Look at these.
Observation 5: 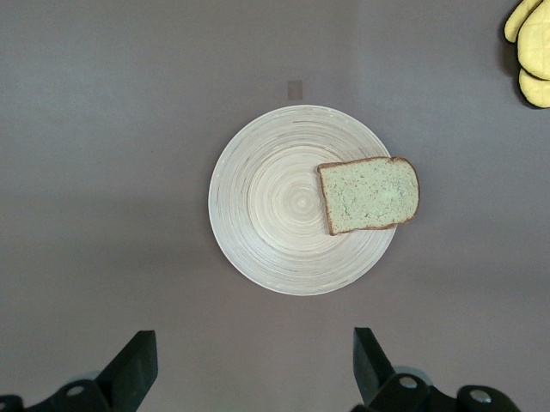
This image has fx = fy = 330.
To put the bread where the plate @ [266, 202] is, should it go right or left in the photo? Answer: Left.
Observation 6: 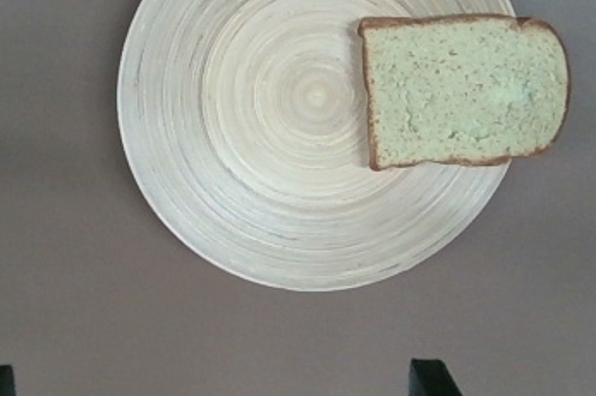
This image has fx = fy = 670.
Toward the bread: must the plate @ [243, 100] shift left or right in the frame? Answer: Right.
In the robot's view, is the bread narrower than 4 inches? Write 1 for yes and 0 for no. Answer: 0
